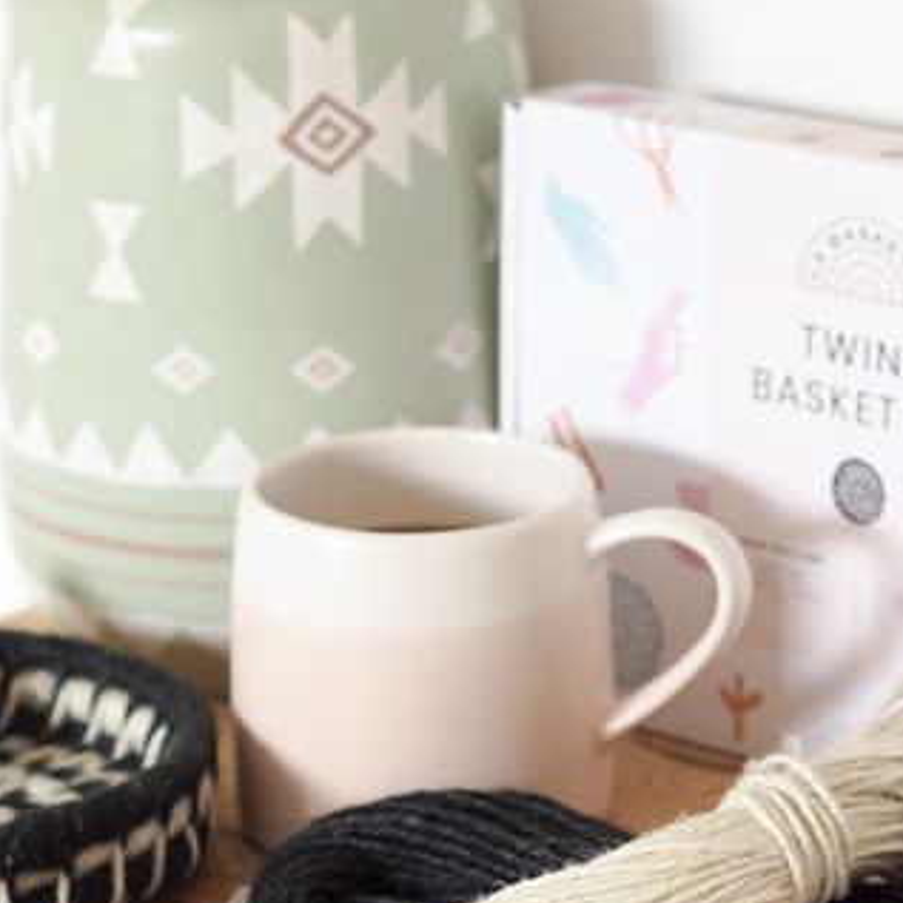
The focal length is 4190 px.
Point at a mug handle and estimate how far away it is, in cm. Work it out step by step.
Pixel: (719, 622)
Edge pixels: (642, 722), (693, 514)
Size in pixels = sqrt((693 - 642)^2 + (722 - 514)^2) = 214 px
Physical size ≈ 5.4 cm
Depth = focal length * physical size / size in pixels = 4190 * 5.4 / 214 = 105.7 cm
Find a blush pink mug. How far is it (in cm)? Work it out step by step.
Pixel: (442, 625)
Edge pixels: (232, 659), (744, 568)
Size in pixels = sqrt((744 - 232)^2 + (659 - 568)^2) = 520 px
Physical size ≈ 13.0 cm
Depth = focal length * physical size / size in pixels = 4190 * 13.0 / 520 = 104.8 cm
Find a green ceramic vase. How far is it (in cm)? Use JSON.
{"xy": [237, 217], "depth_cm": 111.9}
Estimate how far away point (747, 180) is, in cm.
107.8
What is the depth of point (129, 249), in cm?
112.9
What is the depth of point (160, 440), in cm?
114.5
